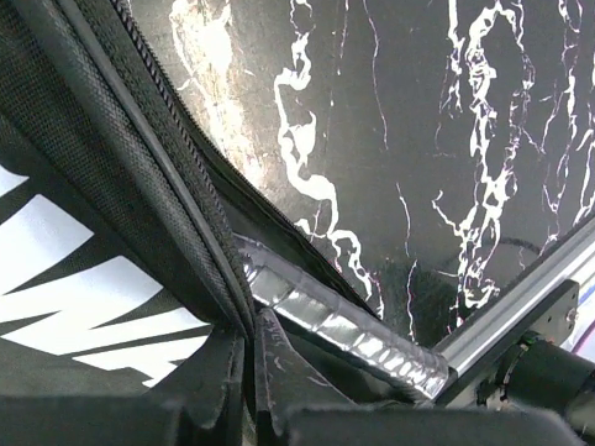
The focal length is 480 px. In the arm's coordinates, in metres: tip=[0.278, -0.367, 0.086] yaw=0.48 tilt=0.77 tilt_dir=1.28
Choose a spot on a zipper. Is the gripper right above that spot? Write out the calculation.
Zipper: at (322, 262)
Where the gripper would land: (153, 254)
Offset right in the image: about 0.090 m
Offset up in the image: about -0.019 m
Image right, in the arm's axes = (cos(yaw), sin(yaw)) = (cos(0.48), sin(0.48)) = (0.887, 0.462)
Image up, in the arm's axes = (-sin(yaw), cos(yaw)) = (-0.462, 0.887)
Move = offset right * image right + offset up * image up = 0.090 * (0.887, 0.462) + (-0.019) * (-0.462, 0.887) = (0.089, 0.025) m
Goal = tip + move = (0.278, -0.367) + (0.089, 0.025) = (0.367, -0.342) m
Length of the move = sqrt(0.089^2 + 0.025^2) = 0.092 m
Lined up (within 0.02 m)? 0.092 >= 0.02, so no
